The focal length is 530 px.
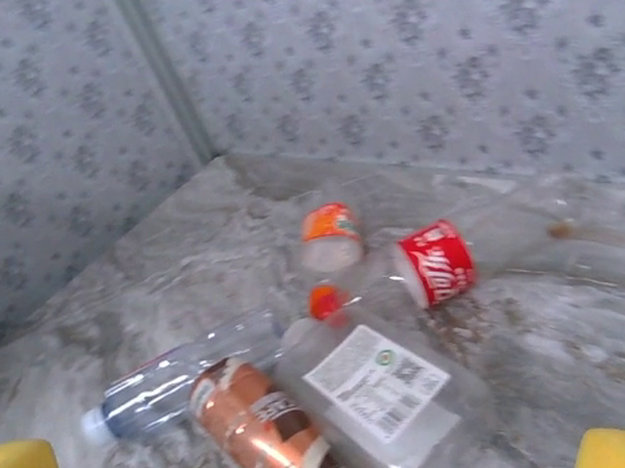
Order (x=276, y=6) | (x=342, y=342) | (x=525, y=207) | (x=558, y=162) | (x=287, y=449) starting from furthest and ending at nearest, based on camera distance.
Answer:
(x=276, y=6) > (x=558, y=162) > (x=525, y=207) > (x=342, y=342) > (x=287, y=449)

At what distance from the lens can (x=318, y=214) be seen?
0.517 metres

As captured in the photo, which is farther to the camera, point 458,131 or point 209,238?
point 209,238

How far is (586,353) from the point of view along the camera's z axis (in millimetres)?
364

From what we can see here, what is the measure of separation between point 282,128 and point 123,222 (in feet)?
0.950

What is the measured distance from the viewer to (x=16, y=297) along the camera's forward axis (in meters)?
0.713

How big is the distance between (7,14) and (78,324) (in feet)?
1.309

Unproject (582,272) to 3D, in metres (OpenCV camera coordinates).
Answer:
(0.219, 0.031, 0.423)

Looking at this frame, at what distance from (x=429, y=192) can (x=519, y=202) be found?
0.099m

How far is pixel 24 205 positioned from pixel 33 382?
0.268 meters

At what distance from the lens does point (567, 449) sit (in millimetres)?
317

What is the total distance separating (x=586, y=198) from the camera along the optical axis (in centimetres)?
48.5

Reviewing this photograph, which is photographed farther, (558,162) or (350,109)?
(350,109)

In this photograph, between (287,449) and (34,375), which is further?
(34,375)

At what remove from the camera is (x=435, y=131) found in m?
0.610

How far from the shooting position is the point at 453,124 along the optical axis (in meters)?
0.589

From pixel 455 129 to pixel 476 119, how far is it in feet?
0.096

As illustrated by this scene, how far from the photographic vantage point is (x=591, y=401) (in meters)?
0.336

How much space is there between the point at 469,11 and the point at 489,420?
0.371 meters

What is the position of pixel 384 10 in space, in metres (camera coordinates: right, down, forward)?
(0.074, -0.231, 0.552)

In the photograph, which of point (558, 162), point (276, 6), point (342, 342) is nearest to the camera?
point (342, 342)

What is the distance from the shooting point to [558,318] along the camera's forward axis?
0.396 meters

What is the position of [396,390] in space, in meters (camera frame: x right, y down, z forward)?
(0.054, 0.101, 0.333)
